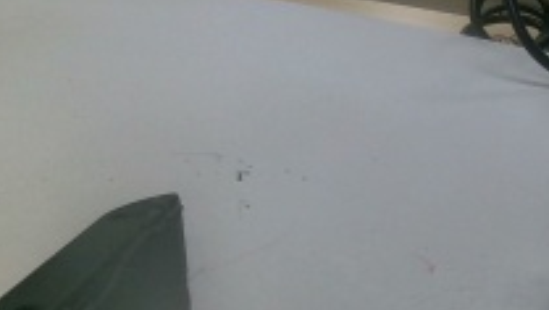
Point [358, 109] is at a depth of 319 millimeters.
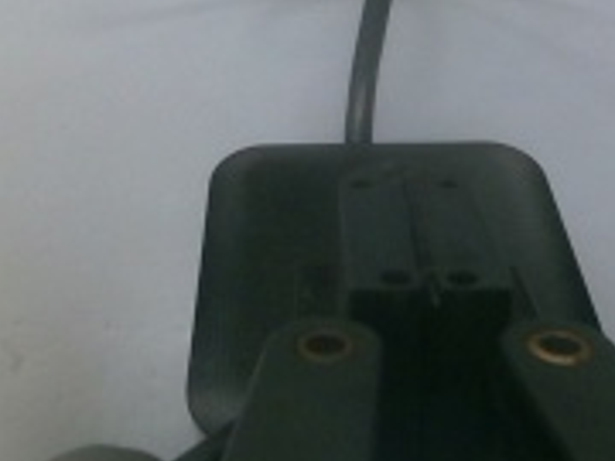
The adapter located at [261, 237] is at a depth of 98 millimeters.
